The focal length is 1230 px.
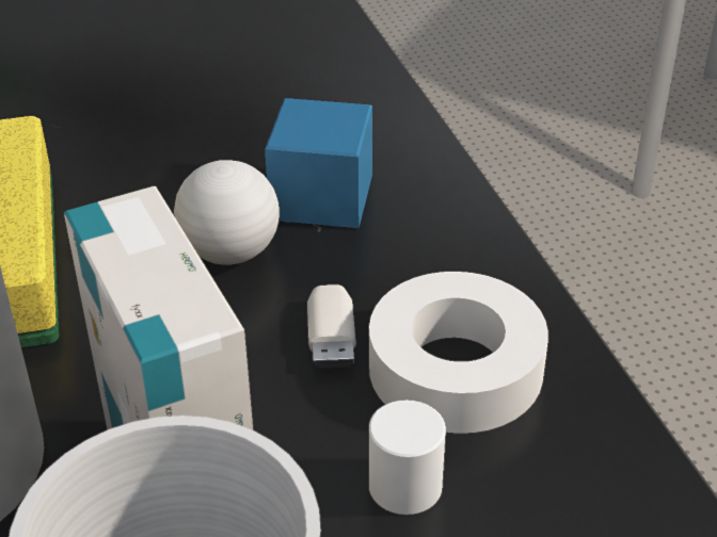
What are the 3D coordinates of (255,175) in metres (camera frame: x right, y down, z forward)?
(-0.038, -0.035, 0.459)

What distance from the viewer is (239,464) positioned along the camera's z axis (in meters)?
0.293

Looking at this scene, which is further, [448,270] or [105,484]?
[448,270]

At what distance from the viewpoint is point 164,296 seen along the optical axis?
1.022 feet

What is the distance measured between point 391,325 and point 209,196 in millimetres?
85

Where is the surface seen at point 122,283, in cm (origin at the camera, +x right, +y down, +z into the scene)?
(-6.1, 0.4, 31.5)

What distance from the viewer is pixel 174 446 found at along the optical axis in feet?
0.967

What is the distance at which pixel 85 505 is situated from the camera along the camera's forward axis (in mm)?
291

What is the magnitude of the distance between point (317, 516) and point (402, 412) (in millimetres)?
109

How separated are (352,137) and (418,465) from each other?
0.156 meters

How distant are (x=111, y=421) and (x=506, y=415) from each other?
5.06 inches

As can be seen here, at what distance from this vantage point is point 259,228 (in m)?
0.455

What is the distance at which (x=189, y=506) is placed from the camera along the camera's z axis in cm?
30.6

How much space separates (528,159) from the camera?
6.289ft

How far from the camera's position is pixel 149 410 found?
0.305m
